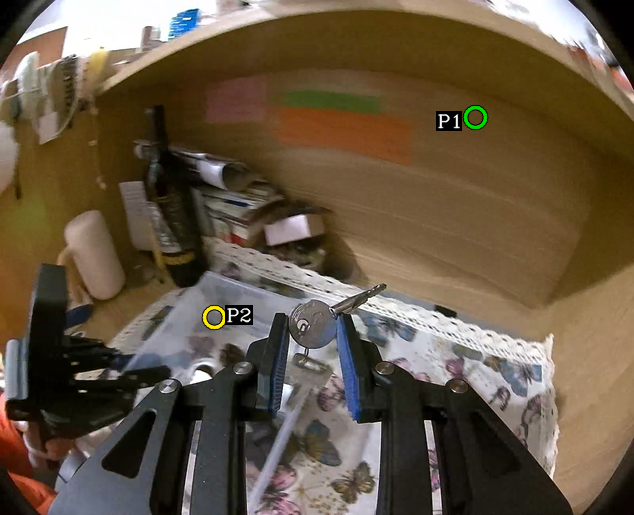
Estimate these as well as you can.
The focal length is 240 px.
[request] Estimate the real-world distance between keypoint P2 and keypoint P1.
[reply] 17.5 in
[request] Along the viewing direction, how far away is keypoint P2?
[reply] 12.4 in
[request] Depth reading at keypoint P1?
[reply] 8.7 in
